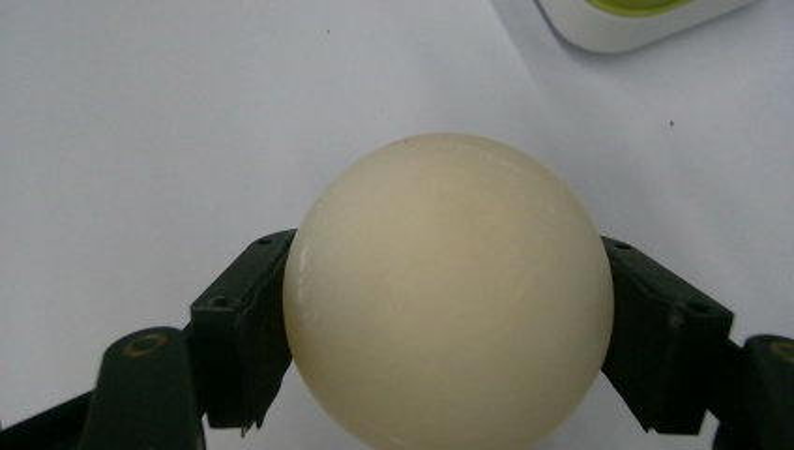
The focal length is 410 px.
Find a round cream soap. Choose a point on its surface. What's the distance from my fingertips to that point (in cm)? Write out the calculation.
Where the fingertips would meet: at (428, 248), depth ≈ 11.2 cm
Round cream soap: at (448, 282), depth ≈ 7.0 cm
Ahead = object depth - fingertip depth = 7.0 - 11.2 = -4.2 cm
Right of the fingertips ≈ 0.0 cm
Down from the fingertips ≈ 0.3 cm
Straight-line distance = sqrt(ahead^2 + right^2 + down^2) = sqrt((-4.2)^2 + 0.0^2 + 0.3^2) = 4.2 cm
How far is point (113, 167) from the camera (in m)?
0.161
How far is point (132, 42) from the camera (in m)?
0.173
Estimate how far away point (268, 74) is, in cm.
16.5
